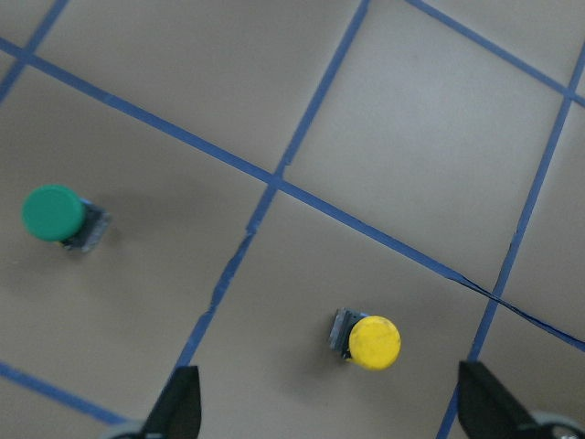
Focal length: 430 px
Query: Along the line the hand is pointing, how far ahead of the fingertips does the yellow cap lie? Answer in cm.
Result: 13.9 centimeters.
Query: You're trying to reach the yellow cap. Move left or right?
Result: Right.
